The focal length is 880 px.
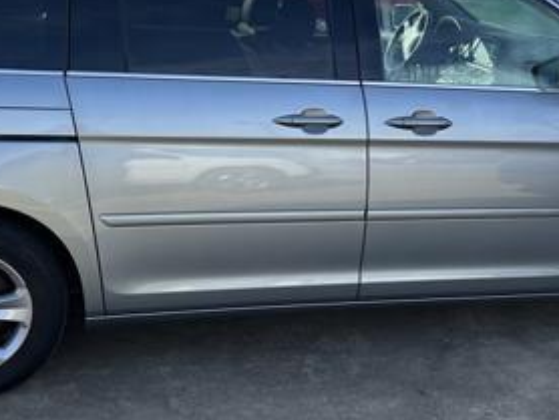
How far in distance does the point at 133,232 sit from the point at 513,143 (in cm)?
150

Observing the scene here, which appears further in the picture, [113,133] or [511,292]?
[511,292]

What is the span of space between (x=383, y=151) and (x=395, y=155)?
52 mm

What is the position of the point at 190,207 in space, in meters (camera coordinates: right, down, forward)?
(-0.33, -0.01, 3.20)

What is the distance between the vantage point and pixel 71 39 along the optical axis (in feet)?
10.1

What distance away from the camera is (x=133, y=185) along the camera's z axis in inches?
123

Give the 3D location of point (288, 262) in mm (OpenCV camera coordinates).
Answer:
(33, 197, 3396)

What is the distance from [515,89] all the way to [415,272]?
83 centimetres

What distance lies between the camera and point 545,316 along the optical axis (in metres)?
4.25

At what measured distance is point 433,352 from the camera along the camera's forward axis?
3830 mm

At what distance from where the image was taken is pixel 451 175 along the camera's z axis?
3420 millimetres

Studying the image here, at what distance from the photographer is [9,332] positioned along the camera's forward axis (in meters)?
3.32

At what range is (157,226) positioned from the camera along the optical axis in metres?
3.20

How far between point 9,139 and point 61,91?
245mm

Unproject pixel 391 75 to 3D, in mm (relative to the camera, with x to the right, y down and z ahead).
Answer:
(428, -519, 3371)

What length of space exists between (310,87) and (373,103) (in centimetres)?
25

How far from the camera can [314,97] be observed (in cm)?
324

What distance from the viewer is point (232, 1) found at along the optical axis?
10.7ft

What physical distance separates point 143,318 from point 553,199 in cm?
169
